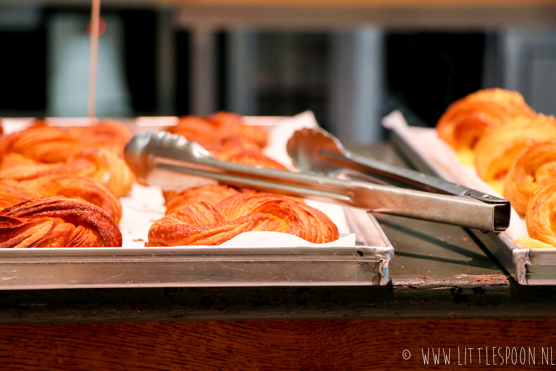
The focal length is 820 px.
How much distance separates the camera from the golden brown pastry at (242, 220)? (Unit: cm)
Around 47.1 cm.
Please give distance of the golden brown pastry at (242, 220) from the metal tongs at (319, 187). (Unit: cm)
Around 5.4 cm.
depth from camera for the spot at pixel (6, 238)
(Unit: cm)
Around 44.7 cm.
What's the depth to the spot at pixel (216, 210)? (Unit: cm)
Around 49.0 cm.
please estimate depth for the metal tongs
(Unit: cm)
Around 49.3 cm.
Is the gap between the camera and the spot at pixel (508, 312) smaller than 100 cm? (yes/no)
Yes.
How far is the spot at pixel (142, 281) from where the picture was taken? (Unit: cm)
Around 41.4 cm.
